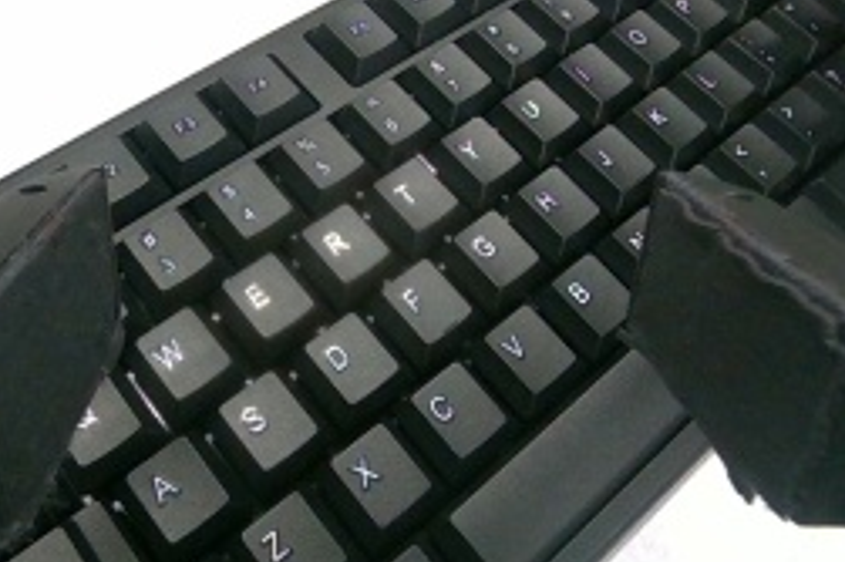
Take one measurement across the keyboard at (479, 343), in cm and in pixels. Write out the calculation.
Actual span ~ 12.9 cm
Edge pixels: (303, 22), (597, 559)
Span in pixels = sqrt((597 - 303)**2 + (559 - 22)**2) = 612 px
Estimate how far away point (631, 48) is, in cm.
17.3
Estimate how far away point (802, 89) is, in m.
0.18
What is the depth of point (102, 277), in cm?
10.4
